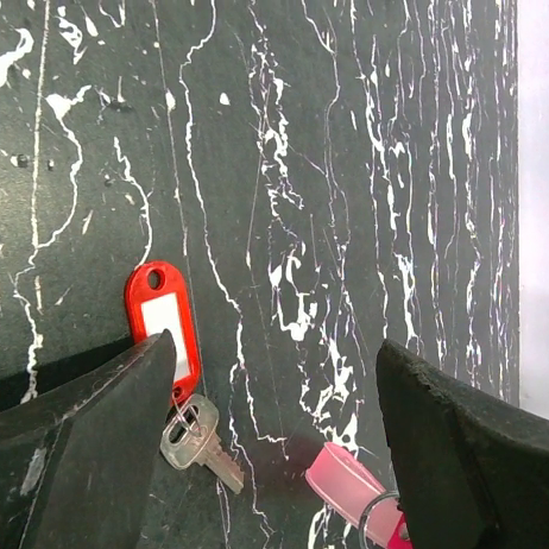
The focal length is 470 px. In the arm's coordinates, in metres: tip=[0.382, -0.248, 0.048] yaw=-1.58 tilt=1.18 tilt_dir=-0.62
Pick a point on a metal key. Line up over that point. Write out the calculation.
Metal key: at (189, 439)
Going straight down, the gripper lands at: (200, 339)
Gap right in the picture ≈ -0.006 m
Gap up in the picture ≈ -0.035 m
Picture right, in the arm's axes = (cos(yaw), sin(yaw)) = (cos(-1.58), sin(-1.58)) = (-0.009, -1.000)
Picture up, in the arm's axes = (-sin(yaw), cos(yaw)) = (1.000, -0.009)
Move = gap right · picture right + gap up · picture up = -0.006 · (-0.009, -1.000) + (-0.035) · (1.000, -0.009) = (-0.035, 0.006) m
Target = tip + move = (0.382, -0.248) + (-0.035, 0.006) = (0.347, -0.242) m
Distance to move = √((-0.035)² + 0.006²) = 0.036 m
Lined up already (within 0.02 m)? 0.036 ≥ 0.02, so no
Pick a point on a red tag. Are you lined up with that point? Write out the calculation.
Red tag: at (158, 305)
Going straight down, the gripper lands at: (200, 339)
Gap right in the picture ≈ -0.021 m
Gap up in the picture ≈ 0.013 m
Picture right, in the arm's axes = (cos(yaw), sin(yaw)) = (cos(-1.58), sin(-1.58)) = (-0.009, -1.000)
Picture up, in the arm's axes = (-sin(yaw), cos(yaw)) = (1.000, -0.009)
Move = gap right · picture right + gap up · picture up = -0.021 · (-0.009, -1.000) + 0.013 · (1.000, -0.009) = (0.013, 0.021) m
Target = tip + move = (0.382, -0.248) + (0.013, 0.021) = (0.395, -0.227) m
Distance to move = √(0.013² + 0.021²) = 0.025 m
Lined up (within 0.02 m)? 0.025 ≥ 0.02, so no
